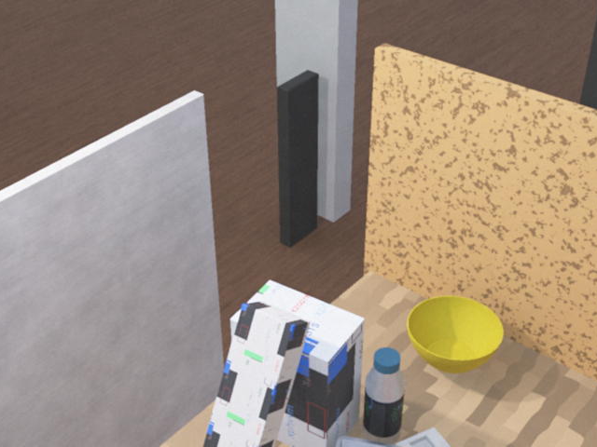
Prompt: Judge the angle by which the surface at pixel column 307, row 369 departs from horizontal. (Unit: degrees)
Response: approximately 90 deg

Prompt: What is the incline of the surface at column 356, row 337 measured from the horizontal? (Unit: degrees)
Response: approximately 90 deg

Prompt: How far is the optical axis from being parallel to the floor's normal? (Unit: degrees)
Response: approximately 54 deg

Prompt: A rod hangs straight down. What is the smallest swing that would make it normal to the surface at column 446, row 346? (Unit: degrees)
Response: approximately 0 deg

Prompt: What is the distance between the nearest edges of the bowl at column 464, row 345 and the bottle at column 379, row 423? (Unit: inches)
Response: approximately 2.9 inches

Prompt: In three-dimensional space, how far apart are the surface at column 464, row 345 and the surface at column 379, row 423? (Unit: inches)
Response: approximately 8.1 inches

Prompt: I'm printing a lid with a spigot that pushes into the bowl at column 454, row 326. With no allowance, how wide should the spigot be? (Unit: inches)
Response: approximately 4.6 inches

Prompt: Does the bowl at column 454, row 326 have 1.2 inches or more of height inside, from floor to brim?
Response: yes

